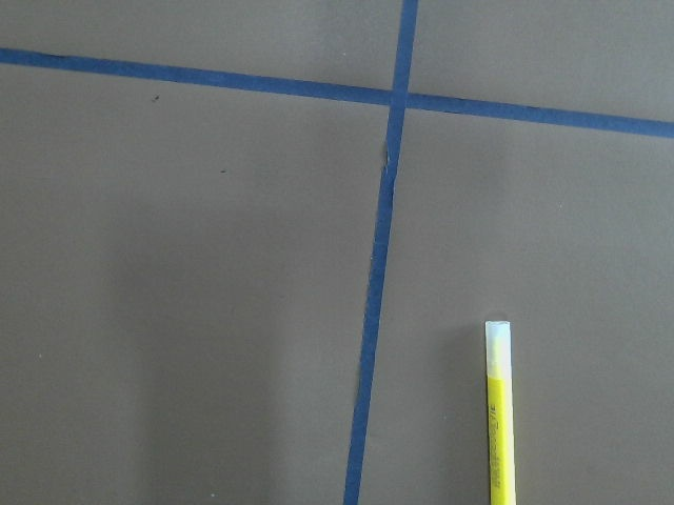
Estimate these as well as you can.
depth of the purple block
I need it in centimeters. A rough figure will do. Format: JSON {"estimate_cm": null}
Give the pixel coordinates of a yellow pen. Format: JSON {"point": [501, 421]}
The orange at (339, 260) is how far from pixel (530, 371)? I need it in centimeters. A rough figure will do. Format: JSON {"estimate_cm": null}
